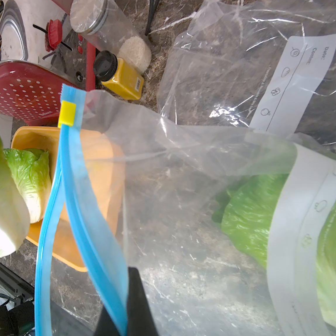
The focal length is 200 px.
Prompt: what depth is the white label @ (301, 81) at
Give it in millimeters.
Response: 308 mm

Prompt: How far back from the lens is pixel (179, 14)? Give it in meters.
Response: 0.382 m

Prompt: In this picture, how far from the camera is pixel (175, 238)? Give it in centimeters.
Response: 35.7 cm

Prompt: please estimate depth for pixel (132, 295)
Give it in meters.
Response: 0.073 m

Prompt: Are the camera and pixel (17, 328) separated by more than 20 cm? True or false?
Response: true

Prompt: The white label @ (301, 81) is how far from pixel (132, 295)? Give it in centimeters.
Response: 33.6 cm

